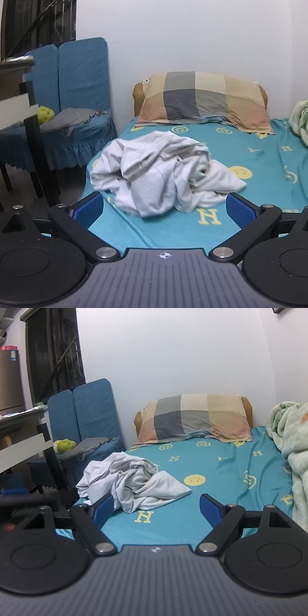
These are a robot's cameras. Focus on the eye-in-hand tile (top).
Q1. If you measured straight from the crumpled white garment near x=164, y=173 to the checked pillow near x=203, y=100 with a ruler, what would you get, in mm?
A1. My estimate is 742 millimetres.

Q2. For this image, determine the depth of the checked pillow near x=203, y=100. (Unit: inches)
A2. 40.0 inches from the camera.

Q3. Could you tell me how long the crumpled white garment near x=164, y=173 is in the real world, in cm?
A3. 32.4 centimetres end to end.

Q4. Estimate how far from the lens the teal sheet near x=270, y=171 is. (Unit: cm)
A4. Roughly 55.3 centimetres.

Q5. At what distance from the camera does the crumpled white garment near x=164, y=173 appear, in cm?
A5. It's 36.7 centimetres away.

